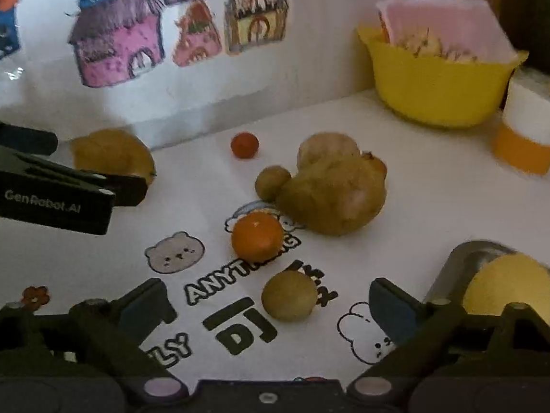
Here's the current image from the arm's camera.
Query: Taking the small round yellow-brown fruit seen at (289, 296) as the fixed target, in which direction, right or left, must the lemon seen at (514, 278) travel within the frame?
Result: Left.
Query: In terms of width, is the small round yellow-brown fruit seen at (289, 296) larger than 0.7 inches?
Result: Yep.
